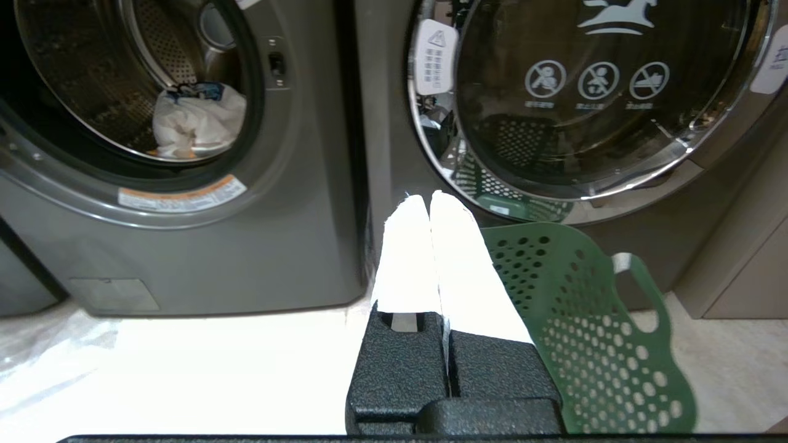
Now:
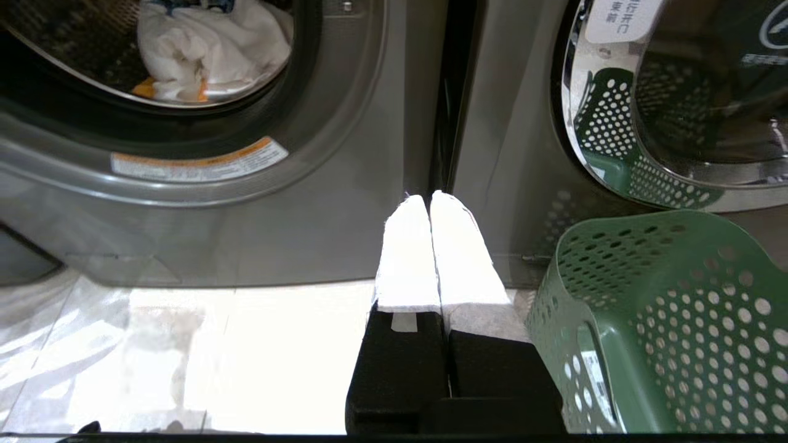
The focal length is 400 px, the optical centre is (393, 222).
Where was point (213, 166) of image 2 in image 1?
[191, 199]
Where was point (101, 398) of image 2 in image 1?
[74, 407]
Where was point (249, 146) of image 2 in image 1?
[218, 182]
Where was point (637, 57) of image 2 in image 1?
[452, 101]
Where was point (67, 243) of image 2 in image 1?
[73, 268]
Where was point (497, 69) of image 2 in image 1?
[374, 117]
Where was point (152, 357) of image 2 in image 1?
[125, 373]
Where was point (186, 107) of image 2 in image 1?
[179, 161]
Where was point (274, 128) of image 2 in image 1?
[235, 167]
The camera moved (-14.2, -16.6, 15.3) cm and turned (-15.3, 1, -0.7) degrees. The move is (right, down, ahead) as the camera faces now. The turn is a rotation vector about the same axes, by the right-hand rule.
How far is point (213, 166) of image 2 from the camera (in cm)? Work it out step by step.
In image 1: (191, 199)
Lens distortion: small
Corrected for the turn = (191, 199) rotated by (15.3, -1, 0.7) degrees = (172, 84)
Shift in y = 84 − 166 = -82 px
Pixels from centre = 84 − 222 = -138 px
Depth = (focal length × move down − pixels from centre × move ahead) / shift = (400 × (-16.6) − (-138) × 15.3) / (-82) = (-6640 − (-2111.4)) / (-82) = -4528.6 / (-82) = 55.2 cm
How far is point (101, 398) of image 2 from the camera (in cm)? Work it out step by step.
In image 1: (74, 407)
Lens distortion: small
Corrected for the turn = (74, 407) rotated by (15.3, -1, 0.7) degrees = (87, 287)
Shift in y = 287 − 398 = -111 px
Pixels from centre = 287 − 222 = 65 px
Depth = (focal length × move down − pixels from centre × move ahead) / shift = (400 × (-16.6) − 65 × 15.3) / (-111) = (-6640 − 994.5) / (-111) = -7634.5 / (-111) = 68.8 cm
